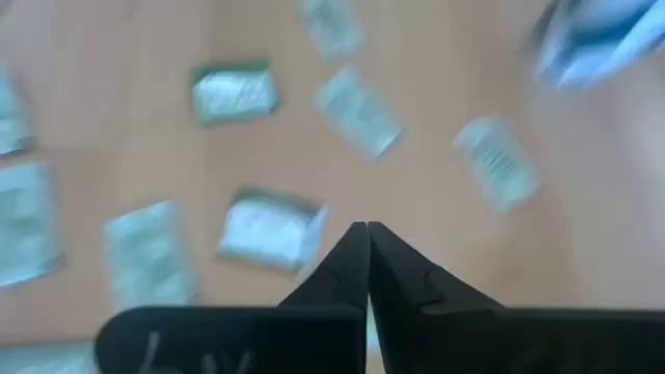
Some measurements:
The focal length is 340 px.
Can you measure pixel (406,247) to pixel (290,248)?
(A) 435mm
(B) 225mm
(C) 116mm
(C) 116mm
Can you measure pixel (286,75) to pixel (380,269)?
(A) 84mm
(B) 180mm
(B) 180mm
Can you measure pixel (557,299) to pixel (544,64)?
(A) 47mm
(B) 24mm
(C) 93mm
(D) 182mm
(D) 182mm
Can you tell how far pixel (380,269) is from the camera?
(A) 309mm
(B) 159mm
(C) 82mm
(D) 42mm
(C) 82mm
Compute the depth of pixel (544,64) in camera coordinates.
(A) 104mm
(B) 167mm
(C) 270mm
(D) 64mm
(C) 270mm
